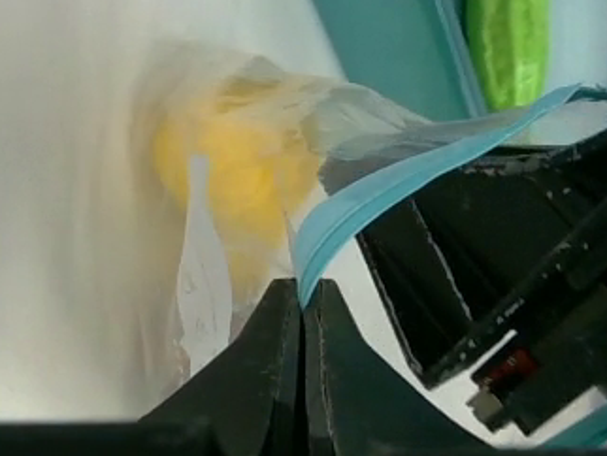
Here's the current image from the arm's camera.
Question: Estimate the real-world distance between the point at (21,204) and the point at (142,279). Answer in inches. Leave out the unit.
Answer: 2.3

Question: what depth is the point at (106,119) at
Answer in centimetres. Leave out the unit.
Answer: 27.0

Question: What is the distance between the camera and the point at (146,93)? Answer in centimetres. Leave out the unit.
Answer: 28.3

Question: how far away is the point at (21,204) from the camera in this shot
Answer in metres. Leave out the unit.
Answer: 0.246

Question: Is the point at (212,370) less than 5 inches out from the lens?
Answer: Yes.

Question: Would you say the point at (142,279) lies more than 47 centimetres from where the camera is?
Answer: No.

